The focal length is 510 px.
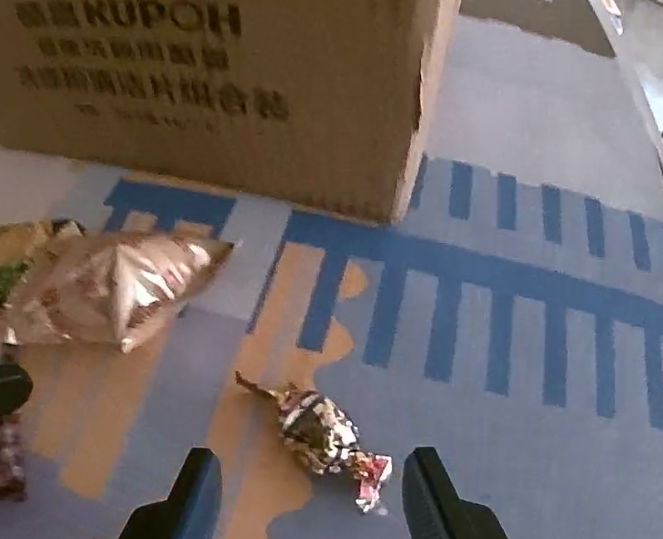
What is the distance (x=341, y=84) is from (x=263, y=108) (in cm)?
3.3

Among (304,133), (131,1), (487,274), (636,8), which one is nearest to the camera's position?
(131,1)

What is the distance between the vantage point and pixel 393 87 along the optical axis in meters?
0.158

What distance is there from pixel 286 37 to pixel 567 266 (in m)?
0.152

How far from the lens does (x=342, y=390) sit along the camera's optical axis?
0.175 meters

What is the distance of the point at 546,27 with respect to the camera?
1.182ft

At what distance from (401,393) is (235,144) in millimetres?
116

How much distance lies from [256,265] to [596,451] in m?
0.151

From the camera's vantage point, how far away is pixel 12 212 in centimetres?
22.0

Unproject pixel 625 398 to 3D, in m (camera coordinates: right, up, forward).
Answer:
(0.118, -0.048, 0.176)

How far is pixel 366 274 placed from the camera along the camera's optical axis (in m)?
0.204

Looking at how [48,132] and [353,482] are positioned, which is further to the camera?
[48,132]

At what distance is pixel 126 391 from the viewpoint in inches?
6.70

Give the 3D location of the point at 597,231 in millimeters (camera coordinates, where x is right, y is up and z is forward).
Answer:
(130, 21, 227)

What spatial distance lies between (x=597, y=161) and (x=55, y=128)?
0.944 ft

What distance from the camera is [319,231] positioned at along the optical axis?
0.709ft

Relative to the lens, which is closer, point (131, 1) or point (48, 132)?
point (131, 1)

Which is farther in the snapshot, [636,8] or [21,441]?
[636,8]

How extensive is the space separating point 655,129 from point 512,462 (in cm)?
25.7

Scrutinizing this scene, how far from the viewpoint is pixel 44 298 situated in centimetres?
14.9

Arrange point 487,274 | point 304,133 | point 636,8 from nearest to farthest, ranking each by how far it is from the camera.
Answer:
1. point 304,133
2. point 487,274
3. point 636,8

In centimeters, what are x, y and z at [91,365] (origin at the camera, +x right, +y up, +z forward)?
(-9.0, -3.5, 17.5)

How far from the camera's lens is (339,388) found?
0.176 metres
